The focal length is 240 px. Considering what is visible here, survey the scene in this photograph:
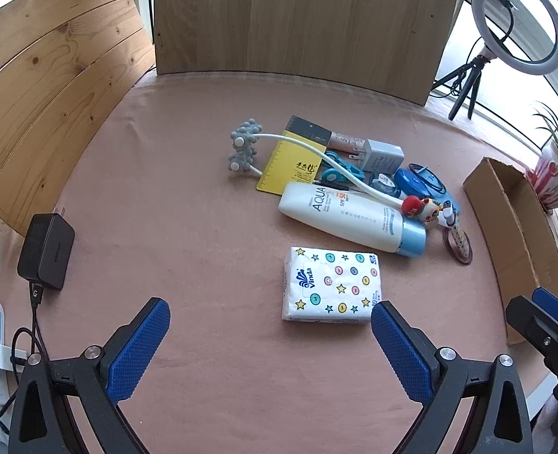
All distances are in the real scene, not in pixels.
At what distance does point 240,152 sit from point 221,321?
0.497 ft

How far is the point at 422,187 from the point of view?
0.249 meters

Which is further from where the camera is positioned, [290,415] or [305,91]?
[305,91]

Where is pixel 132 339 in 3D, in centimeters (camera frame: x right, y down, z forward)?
(-5.1, 3.9, 6.8)

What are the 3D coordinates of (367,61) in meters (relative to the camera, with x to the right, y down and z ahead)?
(0.158, -0.289, 0.338)

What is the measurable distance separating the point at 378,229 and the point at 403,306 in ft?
0.246

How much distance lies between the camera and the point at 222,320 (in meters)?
0.172

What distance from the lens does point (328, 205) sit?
8.00 inches

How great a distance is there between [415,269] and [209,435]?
0.233 meters

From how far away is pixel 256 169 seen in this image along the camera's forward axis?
238 millimetres

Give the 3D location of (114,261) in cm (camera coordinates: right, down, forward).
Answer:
(-14.7, 3.1, 18.2)

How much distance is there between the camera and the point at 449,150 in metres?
0.341

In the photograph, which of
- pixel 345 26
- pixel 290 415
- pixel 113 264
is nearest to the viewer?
pixel 290 415

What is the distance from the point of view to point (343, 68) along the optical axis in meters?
0.353

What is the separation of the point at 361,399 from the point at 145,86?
493 mm

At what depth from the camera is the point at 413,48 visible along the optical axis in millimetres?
302

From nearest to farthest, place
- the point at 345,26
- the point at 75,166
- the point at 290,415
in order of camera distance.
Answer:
the point at 290,415
the point at 75,166
the point at 345,26

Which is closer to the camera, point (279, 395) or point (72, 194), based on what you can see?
point (279, 395)

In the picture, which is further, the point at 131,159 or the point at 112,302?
the point at 131,159

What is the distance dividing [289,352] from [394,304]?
0.103 meters

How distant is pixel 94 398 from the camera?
0.039 m

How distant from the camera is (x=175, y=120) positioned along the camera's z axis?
11.18 inches

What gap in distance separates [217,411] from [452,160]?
0.458 metres
